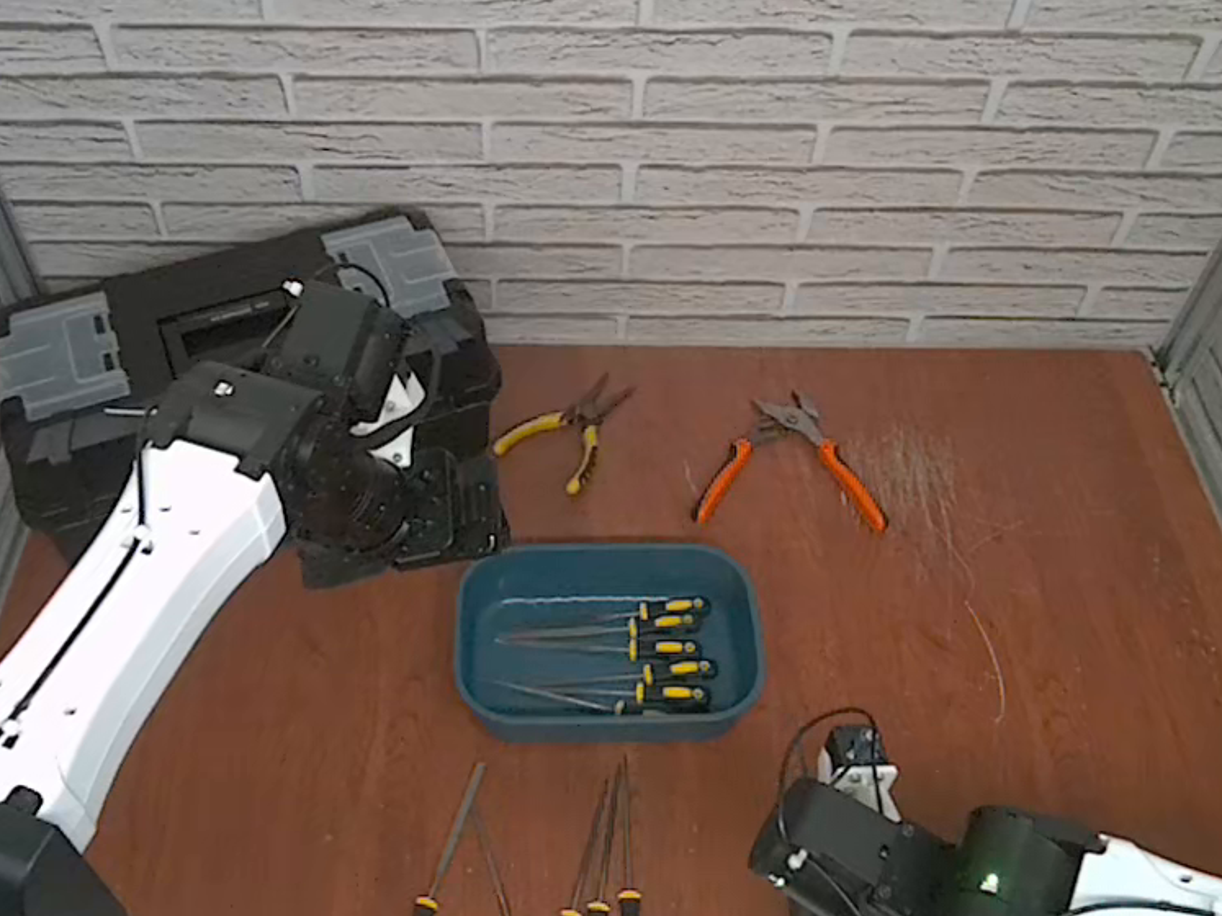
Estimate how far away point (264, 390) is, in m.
0.582
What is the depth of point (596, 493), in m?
1.119
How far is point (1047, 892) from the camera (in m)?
0.548
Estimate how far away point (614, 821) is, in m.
0.917
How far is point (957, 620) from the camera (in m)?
1.034
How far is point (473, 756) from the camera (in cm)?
94.5
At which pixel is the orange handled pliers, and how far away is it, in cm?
(774, 422), 116.3 cm
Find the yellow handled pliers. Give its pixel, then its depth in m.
(589, 409), 1.173 m
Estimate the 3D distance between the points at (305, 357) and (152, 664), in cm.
19.5
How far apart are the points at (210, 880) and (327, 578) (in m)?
0.309
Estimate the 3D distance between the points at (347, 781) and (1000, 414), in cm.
73.8
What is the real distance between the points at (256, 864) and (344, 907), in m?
0.077
